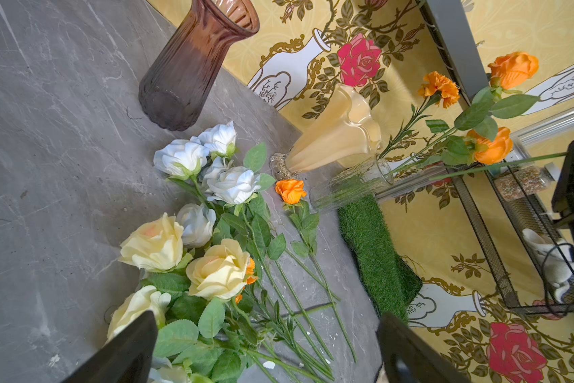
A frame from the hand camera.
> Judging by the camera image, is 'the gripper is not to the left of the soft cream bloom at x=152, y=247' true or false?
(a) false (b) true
(b) true
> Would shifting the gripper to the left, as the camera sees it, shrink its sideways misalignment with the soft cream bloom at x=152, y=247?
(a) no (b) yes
(b) yes
